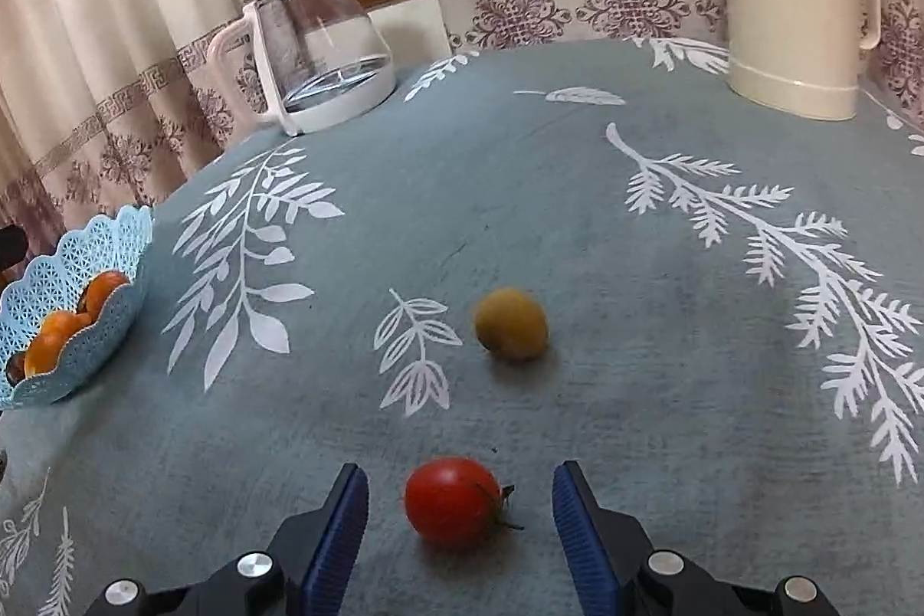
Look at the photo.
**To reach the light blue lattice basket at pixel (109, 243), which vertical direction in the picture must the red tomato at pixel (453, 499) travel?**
up

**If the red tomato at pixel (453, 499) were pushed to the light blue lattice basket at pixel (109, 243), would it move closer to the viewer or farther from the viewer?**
farther

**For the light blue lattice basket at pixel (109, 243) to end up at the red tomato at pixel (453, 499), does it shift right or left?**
right

